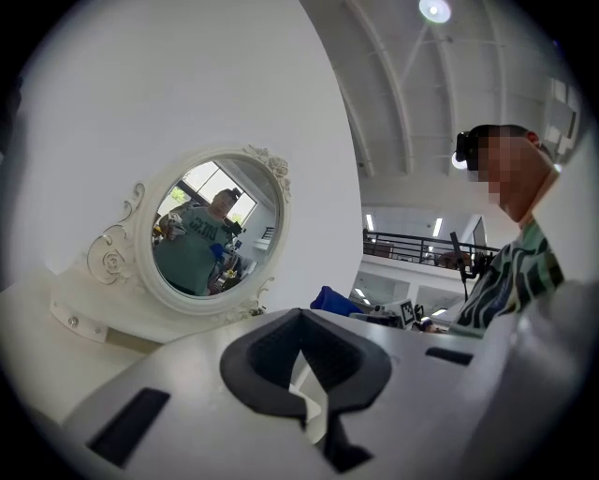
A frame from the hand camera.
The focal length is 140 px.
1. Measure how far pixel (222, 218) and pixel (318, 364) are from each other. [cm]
Around 53.3 cm.
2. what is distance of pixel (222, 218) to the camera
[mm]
That's 486 mm.
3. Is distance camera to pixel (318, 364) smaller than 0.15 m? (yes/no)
yes
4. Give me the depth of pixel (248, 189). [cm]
It's roughly 55.8 cm from the lens.
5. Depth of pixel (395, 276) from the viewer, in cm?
331.8 cm.
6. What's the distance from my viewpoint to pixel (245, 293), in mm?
Its depth is about 539 mm.
